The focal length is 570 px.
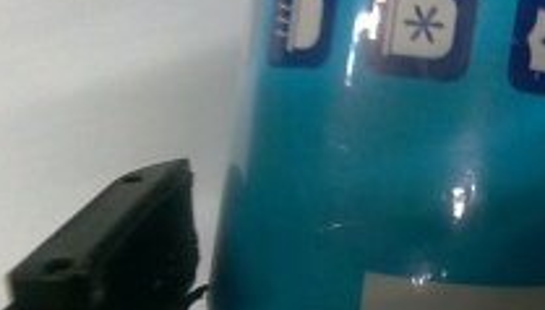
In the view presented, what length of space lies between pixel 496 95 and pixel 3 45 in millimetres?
139

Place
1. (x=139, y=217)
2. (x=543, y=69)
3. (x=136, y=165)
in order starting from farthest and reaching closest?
(x=136, y=165)
(x=139, y=217)
(x=543, y=69)

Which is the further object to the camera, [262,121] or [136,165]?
[136,165]

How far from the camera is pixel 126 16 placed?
147 millimetres

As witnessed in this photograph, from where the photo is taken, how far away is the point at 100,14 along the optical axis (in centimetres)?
14.9

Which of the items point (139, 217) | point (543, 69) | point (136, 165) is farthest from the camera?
point (136, 165)

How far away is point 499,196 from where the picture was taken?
2.47 inches

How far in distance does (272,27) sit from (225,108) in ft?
0.210

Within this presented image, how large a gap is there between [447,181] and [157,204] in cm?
4.4

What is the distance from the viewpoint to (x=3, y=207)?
6.43 inches

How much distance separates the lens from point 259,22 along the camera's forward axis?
79mm

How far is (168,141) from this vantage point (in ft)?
0.472

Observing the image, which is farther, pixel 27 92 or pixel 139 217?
pixel 27 92

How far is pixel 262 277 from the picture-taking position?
74 mm

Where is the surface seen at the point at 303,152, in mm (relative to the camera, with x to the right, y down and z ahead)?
(4, 0, 70)

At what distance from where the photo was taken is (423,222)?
6.4cm

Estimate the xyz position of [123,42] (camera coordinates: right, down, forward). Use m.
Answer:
(-0.036, -0.028, 0.147)

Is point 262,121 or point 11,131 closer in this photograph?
point 262,121

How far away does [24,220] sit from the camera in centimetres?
16.1

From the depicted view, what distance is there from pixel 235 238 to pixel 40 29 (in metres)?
0.103

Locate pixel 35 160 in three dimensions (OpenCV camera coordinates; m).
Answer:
(-0.061, 0.001, 0.159)

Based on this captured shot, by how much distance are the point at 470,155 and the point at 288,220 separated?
0.024 meters
